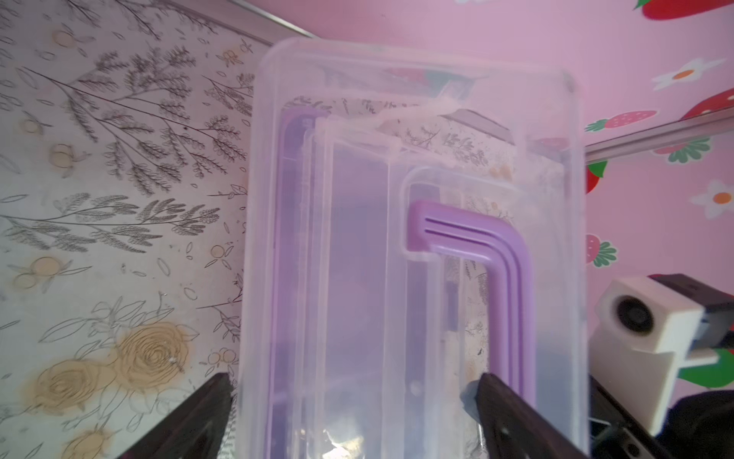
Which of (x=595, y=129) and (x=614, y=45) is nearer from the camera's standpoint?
(x=614, y=45)

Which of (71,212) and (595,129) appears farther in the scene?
(595,129)

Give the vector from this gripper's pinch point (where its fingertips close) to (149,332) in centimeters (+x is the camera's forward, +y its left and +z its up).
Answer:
(8.4, 14.2, -0.9)

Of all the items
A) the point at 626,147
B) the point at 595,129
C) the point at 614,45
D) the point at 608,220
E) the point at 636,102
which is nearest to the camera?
the point at 614,45

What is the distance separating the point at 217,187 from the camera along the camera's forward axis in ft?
0.666

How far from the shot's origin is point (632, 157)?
540 mm

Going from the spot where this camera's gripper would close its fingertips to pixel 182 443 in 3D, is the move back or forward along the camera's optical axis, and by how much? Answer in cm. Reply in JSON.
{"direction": "back", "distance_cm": 2.6}

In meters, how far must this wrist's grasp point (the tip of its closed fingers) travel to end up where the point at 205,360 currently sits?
0.156

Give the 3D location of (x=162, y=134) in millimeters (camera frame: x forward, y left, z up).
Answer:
(185, 139, 71)

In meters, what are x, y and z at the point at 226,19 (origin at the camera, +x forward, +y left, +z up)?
(0.213, 0.108, 0.172)

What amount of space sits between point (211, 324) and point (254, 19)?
0.813 ft

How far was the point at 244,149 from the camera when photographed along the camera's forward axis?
21.4 cm

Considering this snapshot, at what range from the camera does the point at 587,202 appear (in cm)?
60.2

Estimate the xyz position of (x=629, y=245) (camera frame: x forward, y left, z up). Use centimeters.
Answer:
(54.3, -58.0, -0.8)

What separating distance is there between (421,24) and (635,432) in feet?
1.139

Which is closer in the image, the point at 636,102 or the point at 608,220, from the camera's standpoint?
the point at 636,102

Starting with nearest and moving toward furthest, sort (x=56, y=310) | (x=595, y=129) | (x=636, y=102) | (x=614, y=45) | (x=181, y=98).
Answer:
(x=56, y=310)
(x=181, y=98)
(x=614, y=45)
(x=636, y=102)
(x=595, y=129)

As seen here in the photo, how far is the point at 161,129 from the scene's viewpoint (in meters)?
0.185

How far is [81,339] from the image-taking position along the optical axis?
0.160 m

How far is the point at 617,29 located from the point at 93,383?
0.545 metres

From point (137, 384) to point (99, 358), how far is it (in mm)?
28

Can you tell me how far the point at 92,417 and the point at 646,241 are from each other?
84.6cm

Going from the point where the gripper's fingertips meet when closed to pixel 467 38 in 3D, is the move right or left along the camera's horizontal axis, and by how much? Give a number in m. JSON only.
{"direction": "right", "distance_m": 0.121}

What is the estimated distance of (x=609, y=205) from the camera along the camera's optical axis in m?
0.571

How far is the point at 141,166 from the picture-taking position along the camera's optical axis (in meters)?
0.178

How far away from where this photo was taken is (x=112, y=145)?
0.170 m

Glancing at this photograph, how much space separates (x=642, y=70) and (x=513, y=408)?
49.4 centimetres
